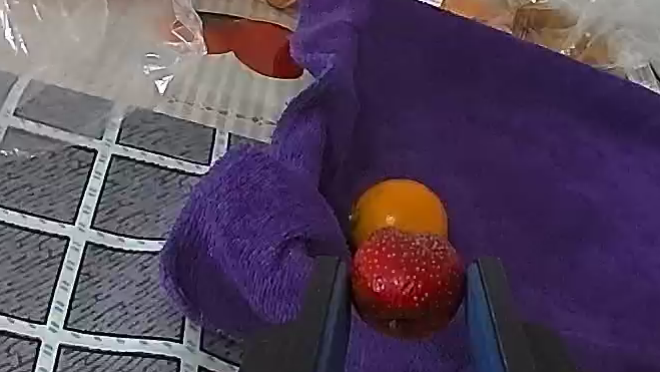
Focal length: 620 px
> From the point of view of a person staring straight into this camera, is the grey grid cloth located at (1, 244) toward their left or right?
right
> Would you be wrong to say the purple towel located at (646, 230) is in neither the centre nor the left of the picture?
no
